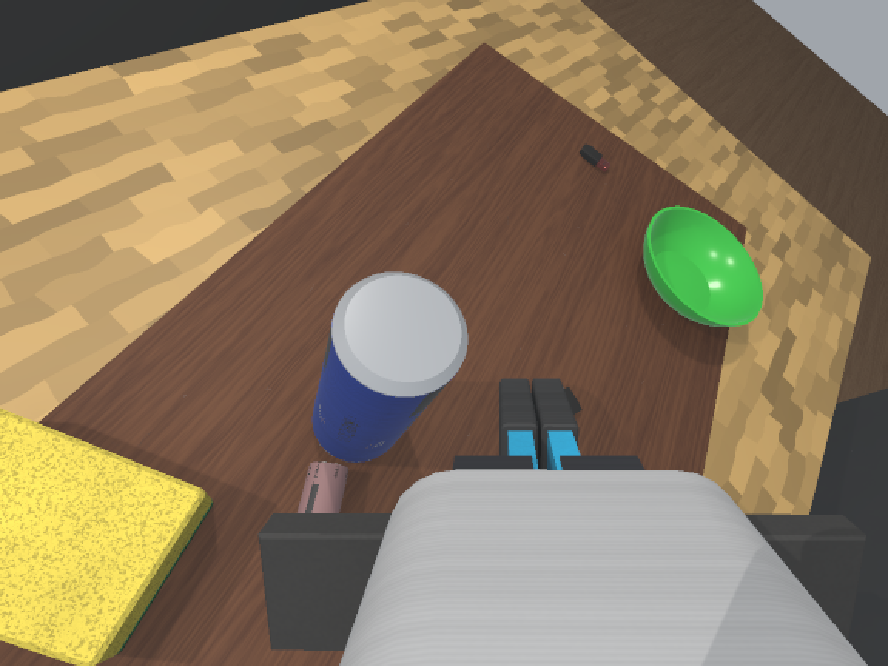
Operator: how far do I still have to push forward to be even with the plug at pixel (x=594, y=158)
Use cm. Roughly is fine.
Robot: 38
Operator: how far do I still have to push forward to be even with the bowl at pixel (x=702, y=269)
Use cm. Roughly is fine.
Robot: 34
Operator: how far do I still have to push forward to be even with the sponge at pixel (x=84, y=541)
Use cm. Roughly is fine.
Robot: 4
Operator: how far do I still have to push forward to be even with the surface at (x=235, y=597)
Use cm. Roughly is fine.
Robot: 7
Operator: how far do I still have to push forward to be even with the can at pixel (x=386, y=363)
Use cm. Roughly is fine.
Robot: 3
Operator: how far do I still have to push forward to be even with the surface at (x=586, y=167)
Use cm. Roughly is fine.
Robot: 38
